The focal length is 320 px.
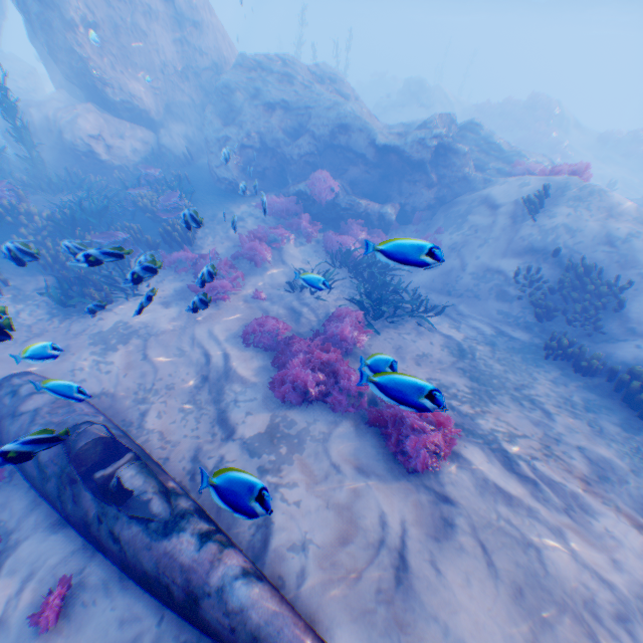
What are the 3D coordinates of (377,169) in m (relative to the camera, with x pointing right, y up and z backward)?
(2.31, 6.31, -13.33)

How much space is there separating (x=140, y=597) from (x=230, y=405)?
3192mm

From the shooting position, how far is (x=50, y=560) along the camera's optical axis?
14.5ft

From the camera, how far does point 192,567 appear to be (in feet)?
12.1

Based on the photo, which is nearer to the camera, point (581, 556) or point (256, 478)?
point (256, 478)

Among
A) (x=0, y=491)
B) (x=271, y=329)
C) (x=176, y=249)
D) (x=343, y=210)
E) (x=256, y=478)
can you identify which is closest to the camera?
(x=256, y=478)

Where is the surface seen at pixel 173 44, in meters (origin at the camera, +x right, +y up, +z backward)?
(-6.98, 13.04, -15.15)

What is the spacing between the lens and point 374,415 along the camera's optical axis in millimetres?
5926

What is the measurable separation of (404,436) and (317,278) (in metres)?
3.23

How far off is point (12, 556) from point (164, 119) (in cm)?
1711

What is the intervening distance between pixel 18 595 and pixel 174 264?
28.6ft

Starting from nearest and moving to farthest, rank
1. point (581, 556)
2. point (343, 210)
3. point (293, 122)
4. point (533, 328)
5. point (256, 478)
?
1. point (256, 478)
2. point (581, 556)
3. point (533, 328)
4. point (343, 210)
5. point (293, 122)

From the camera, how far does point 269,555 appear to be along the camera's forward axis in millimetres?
4195

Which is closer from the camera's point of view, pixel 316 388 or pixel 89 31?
pixel 316 388

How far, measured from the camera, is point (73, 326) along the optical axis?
8.43 meters

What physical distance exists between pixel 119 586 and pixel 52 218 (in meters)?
10.9

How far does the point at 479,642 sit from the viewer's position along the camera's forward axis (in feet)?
10.2

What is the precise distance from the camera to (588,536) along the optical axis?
4.29 m

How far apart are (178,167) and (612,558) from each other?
18.1 m

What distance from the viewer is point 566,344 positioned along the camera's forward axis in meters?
8.12

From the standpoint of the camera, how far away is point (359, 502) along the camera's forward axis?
4633 mm

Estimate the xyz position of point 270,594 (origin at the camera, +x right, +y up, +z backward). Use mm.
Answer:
(-549, -2951, -3479)

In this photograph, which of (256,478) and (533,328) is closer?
(256,478)
